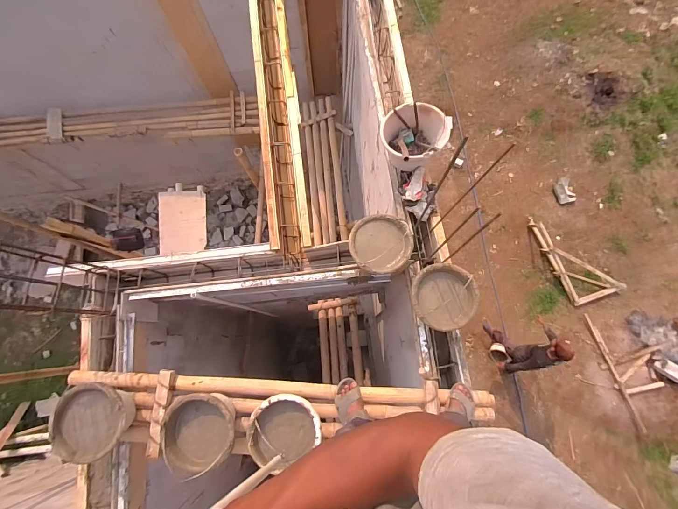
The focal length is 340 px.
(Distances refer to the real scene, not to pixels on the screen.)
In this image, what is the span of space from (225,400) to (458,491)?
1.150m

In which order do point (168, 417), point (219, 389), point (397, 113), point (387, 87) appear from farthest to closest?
1. point (387, 87)
2. point (397, 113)
3. point (219, 389)
4. point (168, 417)

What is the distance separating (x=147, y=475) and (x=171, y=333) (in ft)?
2.136

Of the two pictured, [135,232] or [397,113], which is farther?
[135,232]

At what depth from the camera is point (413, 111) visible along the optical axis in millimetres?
1495

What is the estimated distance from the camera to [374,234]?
4.633 feet

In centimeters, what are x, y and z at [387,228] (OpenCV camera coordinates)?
(20.4, -10.8, 141.1)

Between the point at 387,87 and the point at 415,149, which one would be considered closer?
the point at 415,149

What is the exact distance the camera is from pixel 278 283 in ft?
4.988

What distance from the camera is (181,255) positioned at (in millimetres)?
1528

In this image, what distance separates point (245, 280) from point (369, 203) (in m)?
1.666

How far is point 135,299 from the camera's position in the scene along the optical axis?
61.10 inches

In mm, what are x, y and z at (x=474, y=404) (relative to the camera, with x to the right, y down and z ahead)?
(533, 586, 1333)

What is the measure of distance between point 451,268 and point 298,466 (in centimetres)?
108.1

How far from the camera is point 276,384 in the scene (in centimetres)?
137.8

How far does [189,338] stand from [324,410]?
1130 mm

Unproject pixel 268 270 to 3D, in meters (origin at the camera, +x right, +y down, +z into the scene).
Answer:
(-0.336, 0.077, 1.622)

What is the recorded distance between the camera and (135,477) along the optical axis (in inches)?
54.74

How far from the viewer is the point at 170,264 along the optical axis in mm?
1559

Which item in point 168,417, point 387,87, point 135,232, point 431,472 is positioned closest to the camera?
point 431,472

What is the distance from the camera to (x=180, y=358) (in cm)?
195.8

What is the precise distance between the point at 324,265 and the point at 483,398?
891 millimetres

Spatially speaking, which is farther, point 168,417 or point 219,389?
point 219,389
